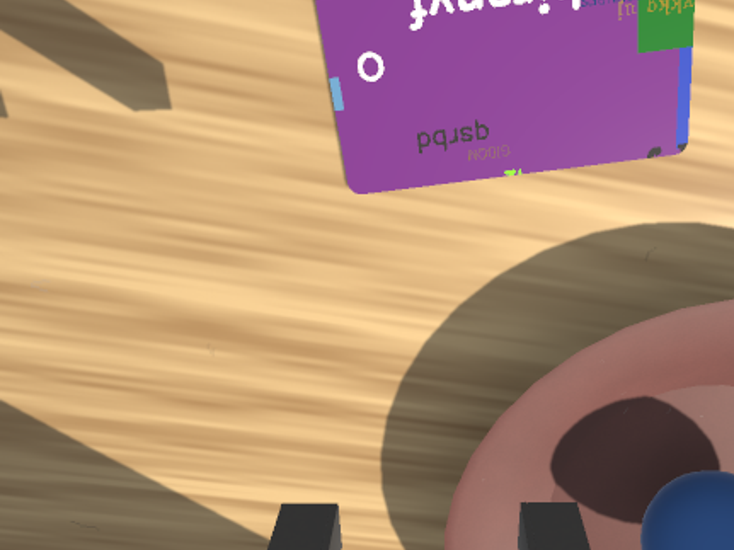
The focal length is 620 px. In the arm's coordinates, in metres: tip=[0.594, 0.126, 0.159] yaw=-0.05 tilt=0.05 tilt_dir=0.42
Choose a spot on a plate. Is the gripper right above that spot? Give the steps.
Plate: pixel (671, 421)
Spot straight below the gripper: (418, 316)
Error right in the image ≈ 0.075 m
Error up in the image ≈ -0.035 m
Image right, in the arm's axes = (cos(yaw), sin(yaw)) = (cos(-0.05), sin(-0.05)) = (0.999, -0.050)
Image up, in the arm's axes = (-sin(yaw), cos(yaw)) = (0.050, 0.999)
Move = error right * image right + error up * image up = 0.075 * (0.999, -0.050) + (-0.035) * (0.050, 0.999) = (0.073, -0.039) m
Target = tip + move = (0.594, 0.126) + (0.073, -0.039) = (0.667, 0.087) m
Distance to move = sqrt(0.073^2 + (-0.039)^2) = 0.083 m
Lined up (within 0.02 m)? 0.083 >= 0.02, so no
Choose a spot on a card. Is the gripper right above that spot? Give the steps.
Card: pixel (504, 70)
Spot straight below the gripper: (418, 316)
Error right in the image ≈ 0.022 m
Error up in the image ≈ 0.063 m
Image right, in the arm's axes = (cos(yaw), sin(yaw)) = (cos(-0.05), sin(-0.05)) = (0.999, -0.050)
Image up, in the arm's axes = (-sin(yaw), cos(yaw)) = (0.050, 0.999)
Move = error right * image right + error up * image up = 0.022 * (0.999, -0.050) + 0.063 * (0.050, 0.999) = (0.025, 0.062) m
Target = tip + move = (0.594, 0.126) + (0.025, 0.062) = (0.619, 0.188) m
Distance to move = sqrt(0.025^2 + 0.062^2) = 0.067 m
Lined up (within 0.02 m)? 0.067 >= 0.02, so no
